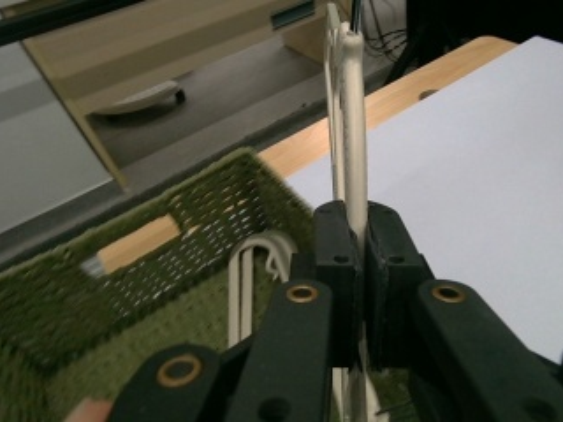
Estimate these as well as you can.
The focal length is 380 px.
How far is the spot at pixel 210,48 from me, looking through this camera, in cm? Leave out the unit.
143.9

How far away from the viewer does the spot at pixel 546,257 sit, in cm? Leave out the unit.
35.7

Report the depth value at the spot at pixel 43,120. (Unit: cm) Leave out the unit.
124.7

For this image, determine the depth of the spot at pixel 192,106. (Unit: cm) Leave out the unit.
188.2

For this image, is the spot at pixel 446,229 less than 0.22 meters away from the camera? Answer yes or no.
No

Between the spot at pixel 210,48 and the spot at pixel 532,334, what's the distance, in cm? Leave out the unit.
141.7

